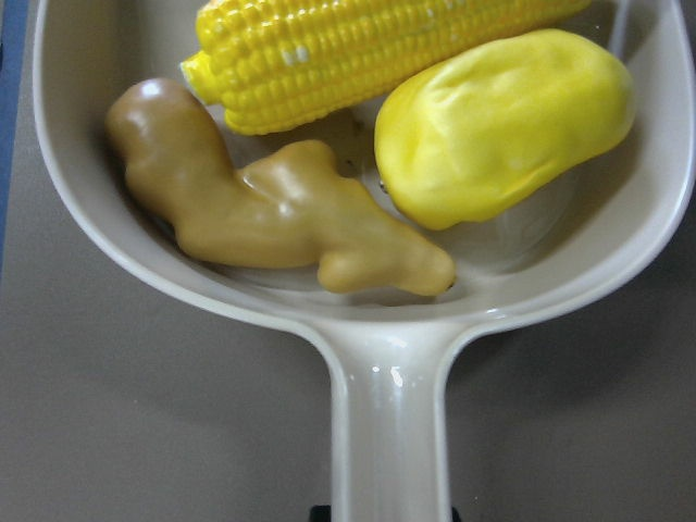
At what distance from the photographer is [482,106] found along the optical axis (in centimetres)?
15.9

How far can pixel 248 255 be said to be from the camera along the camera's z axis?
6.84 inches

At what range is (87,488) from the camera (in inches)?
7.60

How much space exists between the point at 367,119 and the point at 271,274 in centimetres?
7.4

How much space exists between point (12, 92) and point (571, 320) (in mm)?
249

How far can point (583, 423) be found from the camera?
207mm

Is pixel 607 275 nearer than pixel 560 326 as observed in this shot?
Yes

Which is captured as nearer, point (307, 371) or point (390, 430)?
point (390, 430)

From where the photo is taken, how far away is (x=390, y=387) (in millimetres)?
140

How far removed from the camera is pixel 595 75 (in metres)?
0.16

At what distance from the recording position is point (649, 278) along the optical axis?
8.46 inches

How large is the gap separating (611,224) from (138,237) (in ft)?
0.55

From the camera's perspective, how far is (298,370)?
0.663 ft

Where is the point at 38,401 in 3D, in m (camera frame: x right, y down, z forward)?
(-0.120, 0.053, 0.195)

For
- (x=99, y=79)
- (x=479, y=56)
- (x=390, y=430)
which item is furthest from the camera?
(x=99, y=79)

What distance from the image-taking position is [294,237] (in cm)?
17.0

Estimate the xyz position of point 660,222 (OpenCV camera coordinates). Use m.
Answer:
(0.106, -0.014, 0.171)

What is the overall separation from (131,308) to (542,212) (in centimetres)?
16.9

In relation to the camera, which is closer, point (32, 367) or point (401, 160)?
point (401, 160)

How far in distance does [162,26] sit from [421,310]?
0.15m

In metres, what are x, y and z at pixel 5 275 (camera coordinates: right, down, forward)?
(-0.135, 0.005, 0.199)

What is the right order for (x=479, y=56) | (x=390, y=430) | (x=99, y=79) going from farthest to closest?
1. (x=99, y=79)
2. (x=479, y=56)
3. (x=390, y=430)

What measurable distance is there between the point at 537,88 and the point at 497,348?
0.10 metres
